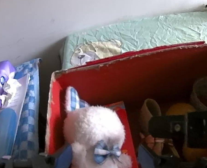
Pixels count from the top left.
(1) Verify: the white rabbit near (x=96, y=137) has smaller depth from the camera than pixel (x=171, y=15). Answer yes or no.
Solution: yes
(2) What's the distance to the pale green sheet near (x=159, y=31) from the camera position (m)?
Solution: The depth is 0.514 metres.
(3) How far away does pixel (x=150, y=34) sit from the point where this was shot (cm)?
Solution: Pixel (x=150, y=34) sits about 50.5 centimetres away.
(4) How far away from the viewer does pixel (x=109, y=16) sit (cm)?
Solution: Depth: 58.4 centimetres.
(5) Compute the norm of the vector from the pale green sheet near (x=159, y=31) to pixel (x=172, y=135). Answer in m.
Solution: They're about 0.470 metres apart.
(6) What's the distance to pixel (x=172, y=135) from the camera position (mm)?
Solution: That's 113 millimetres.
